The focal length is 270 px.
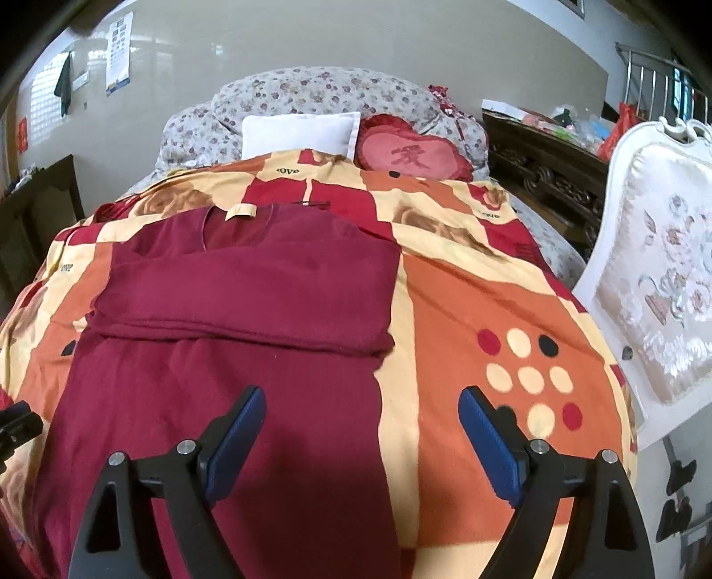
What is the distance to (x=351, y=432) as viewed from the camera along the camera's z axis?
7.50 inches

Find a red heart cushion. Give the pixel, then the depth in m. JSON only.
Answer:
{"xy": [414, 156], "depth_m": 0.777}

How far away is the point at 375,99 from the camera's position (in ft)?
2.526

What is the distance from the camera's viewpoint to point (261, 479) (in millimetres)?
157

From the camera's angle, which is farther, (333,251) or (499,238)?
(499,238)

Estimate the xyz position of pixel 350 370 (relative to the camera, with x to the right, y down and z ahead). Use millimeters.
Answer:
(-6, 47, 226)

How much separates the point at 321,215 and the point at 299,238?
0.048 meters

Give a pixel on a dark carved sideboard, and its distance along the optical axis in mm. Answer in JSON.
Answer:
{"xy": [548, 174], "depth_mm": 773}

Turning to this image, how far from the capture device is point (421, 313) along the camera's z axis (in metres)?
0.298

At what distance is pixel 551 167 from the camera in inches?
29.24

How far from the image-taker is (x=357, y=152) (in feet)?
2.687

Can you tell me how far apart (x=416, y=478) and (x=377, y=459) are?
37 millimetres

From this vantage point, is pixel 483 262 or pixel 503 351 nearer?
pixel 503 351

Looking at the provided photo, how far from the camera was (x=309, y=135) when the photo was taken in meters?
0.745

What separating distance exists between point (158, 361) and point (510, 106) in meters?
1.562

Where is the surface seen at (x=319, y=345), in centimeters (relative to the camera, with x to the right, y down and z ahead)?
(-3.3, 2.6, 23.1)

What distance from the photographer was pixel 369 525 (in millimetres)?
141

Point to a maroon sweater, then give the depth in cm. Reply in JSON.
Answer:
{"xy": [249, 294], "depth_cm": 25.4}

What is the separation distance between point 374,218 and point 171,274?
0.326 m

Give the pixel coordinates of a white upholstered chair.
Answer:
(659, 267)

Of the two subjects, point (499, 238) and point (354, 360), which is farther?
point (499, 238)
